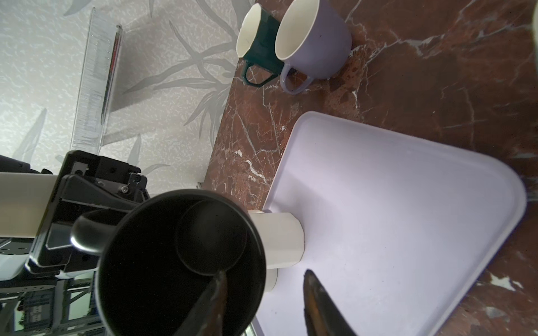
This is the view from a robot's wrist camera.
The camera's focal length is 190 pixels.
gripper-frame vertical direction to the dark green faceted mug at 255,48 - Up.
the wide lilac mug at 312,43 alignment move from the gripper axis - Right: 6.4 centimetres and up: 11.5 centimetres.
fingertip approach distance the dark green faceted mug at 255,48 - 31.3 centimetres.
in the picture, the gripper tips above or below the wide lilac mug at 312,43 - Below.
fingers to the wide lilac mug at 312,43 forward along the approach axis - 23.3 centimetres.
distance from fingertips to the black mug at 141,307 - 7.0 centimetres.
